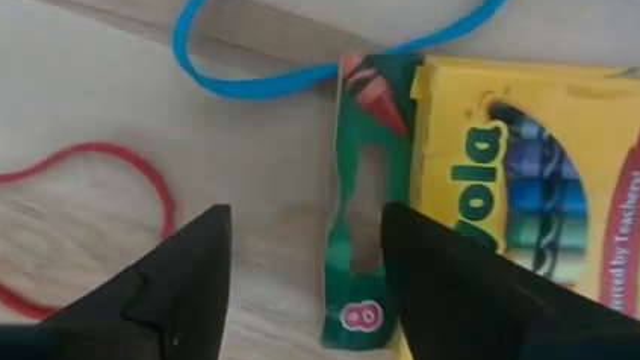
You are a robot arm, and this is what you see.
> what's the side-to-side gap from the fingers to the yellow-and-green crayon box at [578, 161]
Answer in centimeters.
5.5 right
